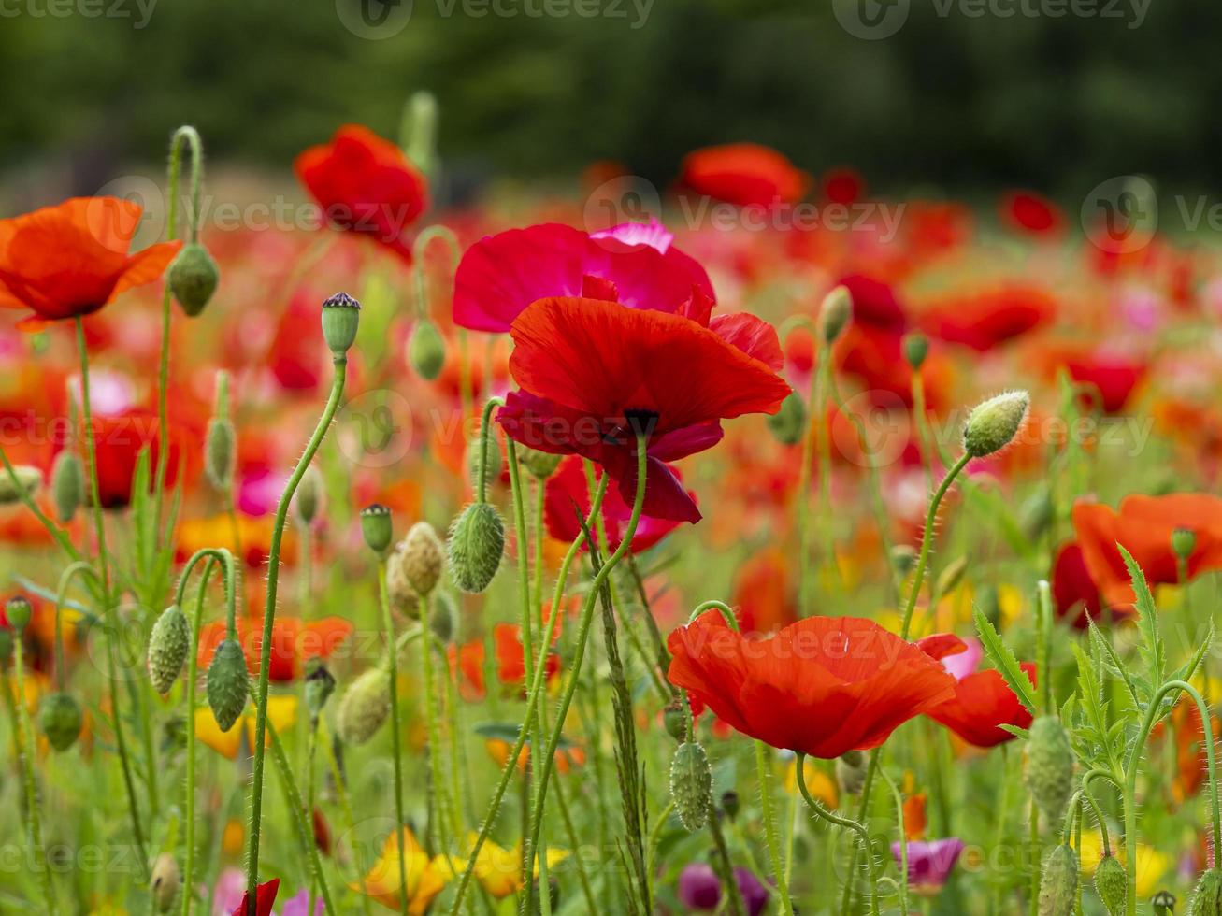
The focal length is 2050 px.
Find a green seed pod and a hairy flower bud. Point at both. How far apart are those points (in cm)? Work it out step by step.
Green seed pod: pixel (1049, 768), depth ≈ 49.4 cm
Hairy flower bud: pixel (227, 683), depth ≈ 53.1 cm
Offset across the image ≈ 20.5 cm
Depth offset = 53.1 − 49.4 = 3.7 cm
Distance = √(offset across the image² + depth offset²) = √(20.5² + 3.7²) = 20.8 cm
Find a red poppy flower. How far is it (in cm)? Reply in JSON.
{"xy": [637, 389], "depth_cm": 50.0}
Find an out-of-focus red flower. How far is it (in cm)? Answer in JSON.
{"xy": [809, 681], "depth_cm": 48.2}
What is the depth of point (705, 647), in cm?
49.0
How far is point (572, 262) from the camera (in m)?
0.55
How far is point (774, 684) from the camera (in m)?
0.48
